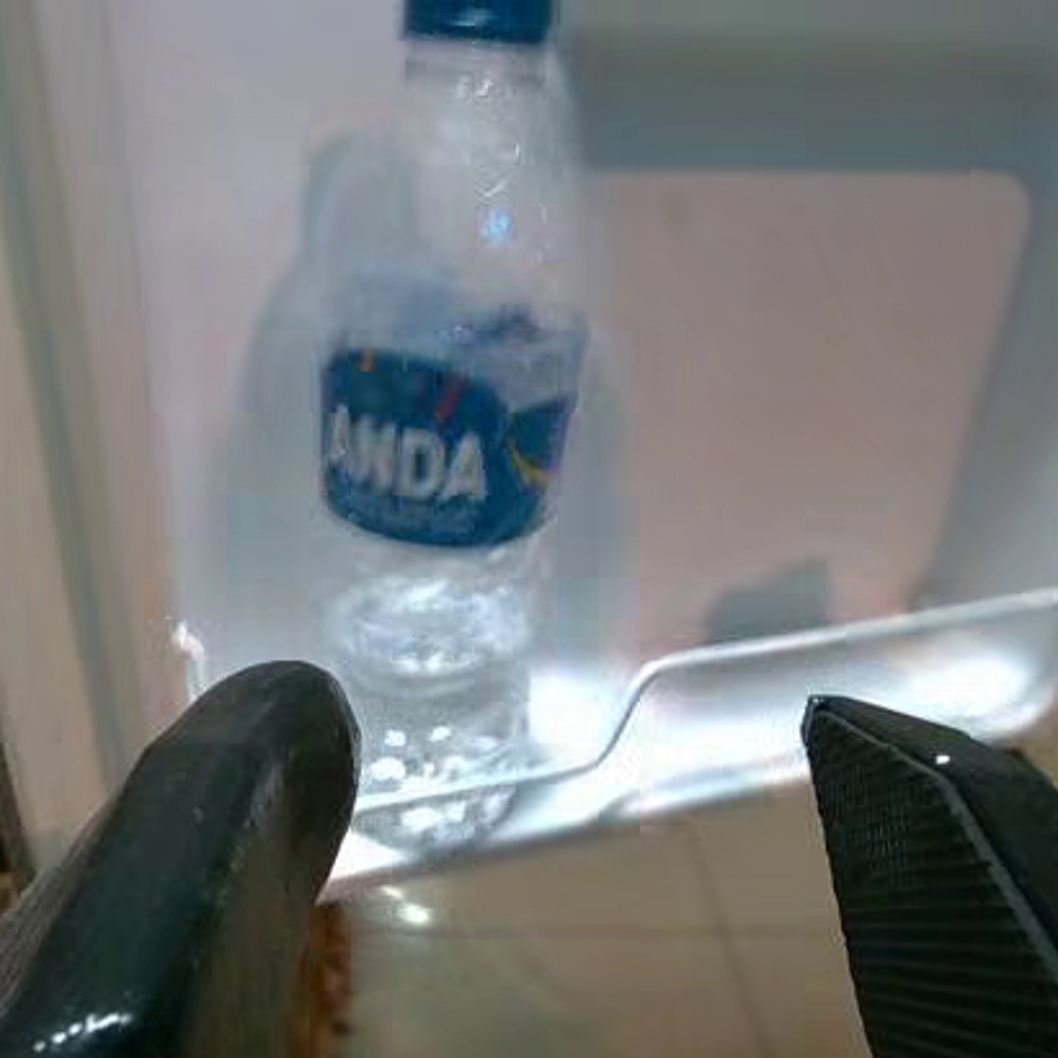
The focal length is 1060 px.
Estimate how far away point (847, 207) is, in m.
0.305
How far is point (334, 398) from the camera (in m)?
0.234
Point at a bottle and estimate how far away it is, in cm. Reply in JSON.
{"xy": [450, 238], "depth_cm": 21.1}
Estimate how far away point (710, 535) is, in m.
0.350
